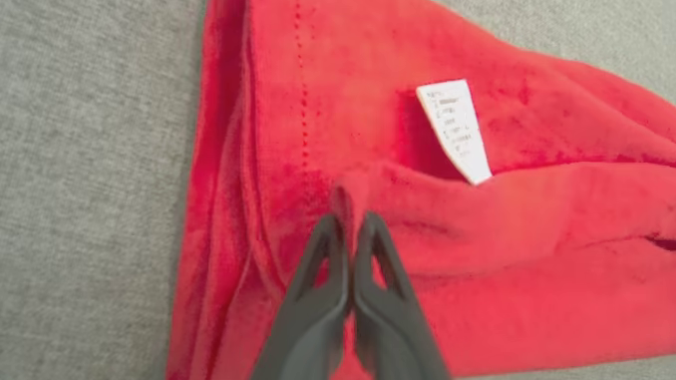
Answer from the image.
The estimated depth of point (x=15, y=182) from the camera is 3.8 inches.
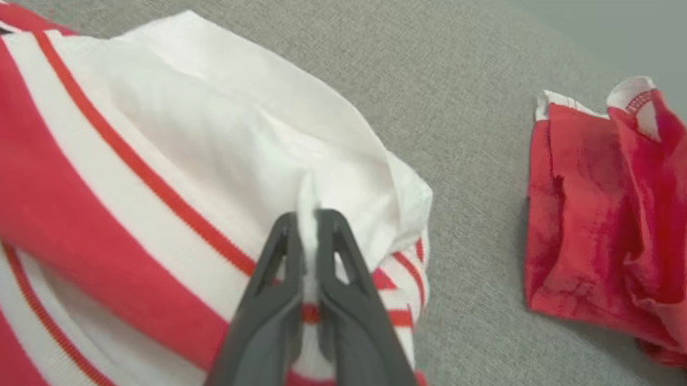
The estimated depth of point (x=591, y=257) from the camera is 7.8 inches.
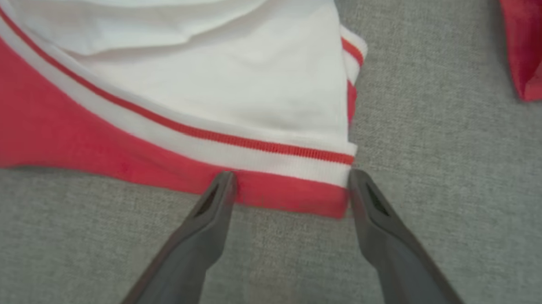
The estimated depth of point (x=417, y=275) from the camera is 2.6 inches.
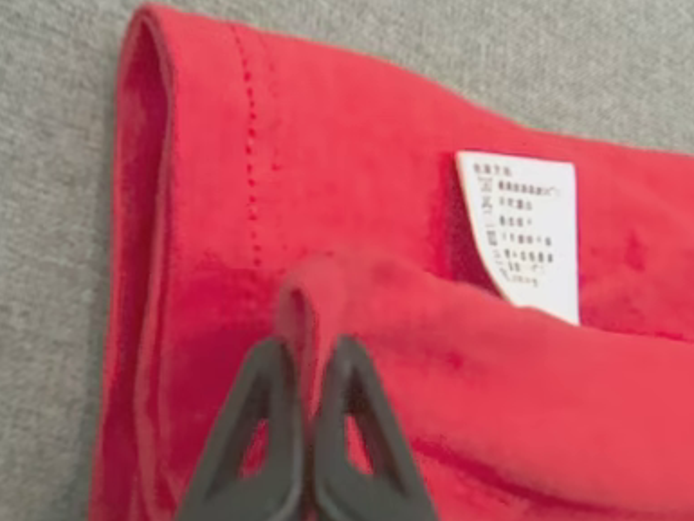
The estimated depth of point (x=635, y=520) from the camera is 6.8 inches.
